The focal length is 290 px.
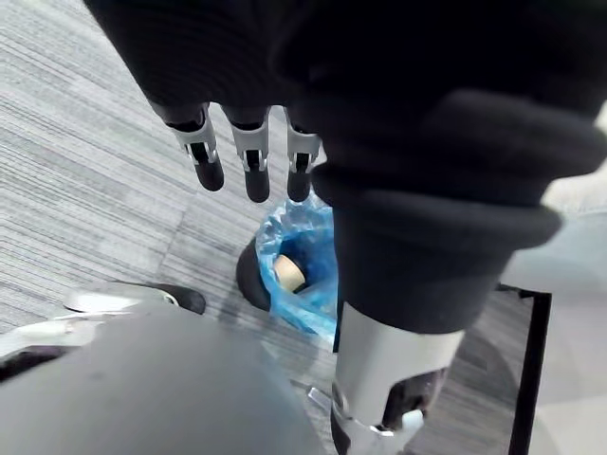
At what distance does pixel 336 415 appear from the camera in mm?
91

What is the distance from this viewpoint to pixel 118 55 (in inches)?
23.06

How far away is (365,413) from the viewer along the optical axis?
0.267ft

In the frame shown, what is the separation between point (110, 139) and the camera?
1.830ft

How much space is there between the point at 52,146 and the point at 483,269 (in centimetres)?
70.8

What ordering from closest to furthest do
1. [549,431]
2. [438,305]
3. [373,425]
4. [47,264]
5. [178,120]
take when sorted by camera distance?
[438,305] → [373,425] → [178,120] → [47,264] → [549,431]

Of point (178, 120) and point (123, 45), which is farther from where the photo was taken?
point (178, 120)

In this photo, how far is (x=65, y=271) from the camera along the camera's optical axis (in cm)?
50.5

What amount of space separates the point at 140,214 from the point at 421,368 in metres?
0.61

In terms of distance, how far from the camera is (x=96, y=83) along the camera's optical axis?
564 millimetres

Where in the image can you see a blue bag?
(304, 238)

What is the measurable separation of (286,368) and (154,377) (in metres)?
0.50

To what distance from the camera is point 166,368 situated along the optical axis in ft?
0.57

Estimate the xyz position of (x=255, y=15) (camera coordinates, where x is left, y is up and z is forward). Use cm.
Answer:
(1.2, 4.6, 6.0)

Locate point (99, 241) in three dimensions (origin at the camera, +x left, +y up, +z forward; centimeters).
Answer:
(38.8, -0.9, 52.8)

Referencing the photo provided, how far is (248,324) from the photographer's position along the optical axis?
0.60 metres

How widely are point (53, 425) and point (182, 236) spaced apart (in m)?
0.50

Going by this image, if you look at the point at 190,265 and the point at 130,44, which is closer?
the point at 130,44
